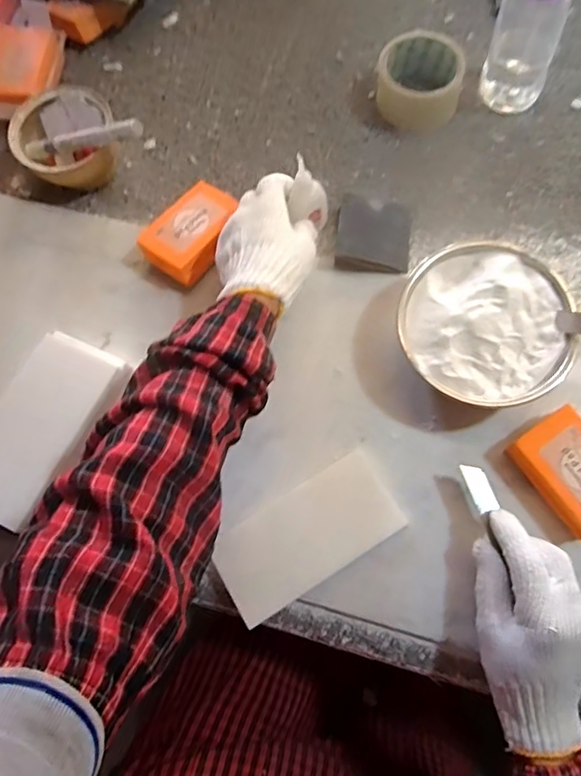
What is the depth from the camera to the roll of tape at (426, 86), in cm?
54.6
